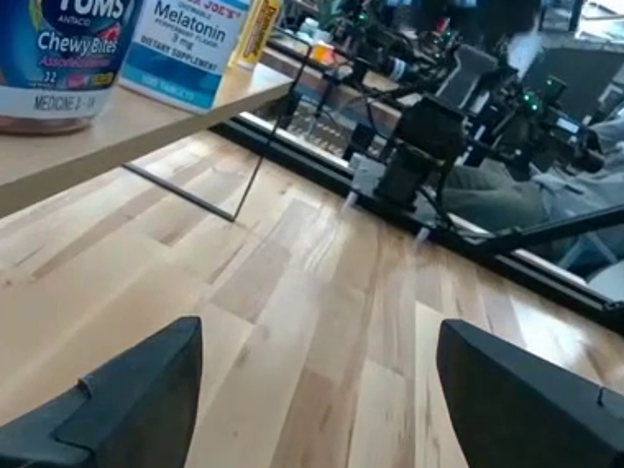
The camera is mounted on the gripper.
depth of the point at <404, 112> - 27.9 in
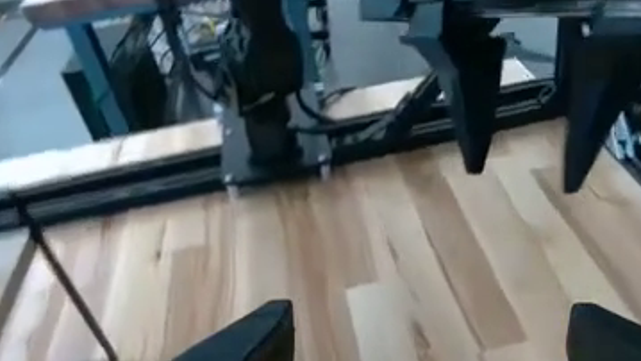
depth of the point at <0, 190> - 29.6 in
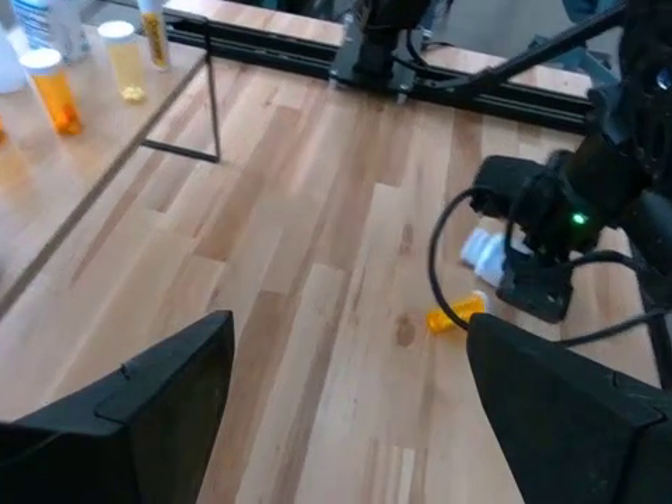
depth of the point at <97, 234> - 19.1 in
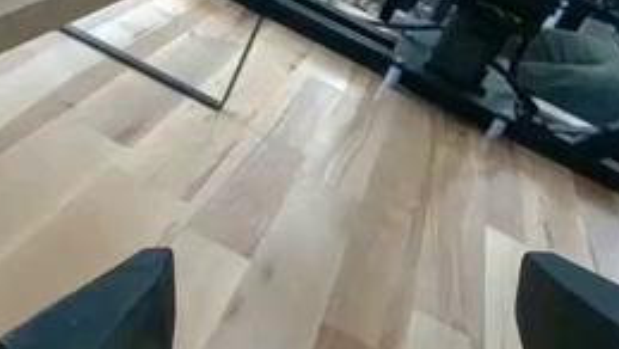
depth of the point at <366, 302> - 16.1 in
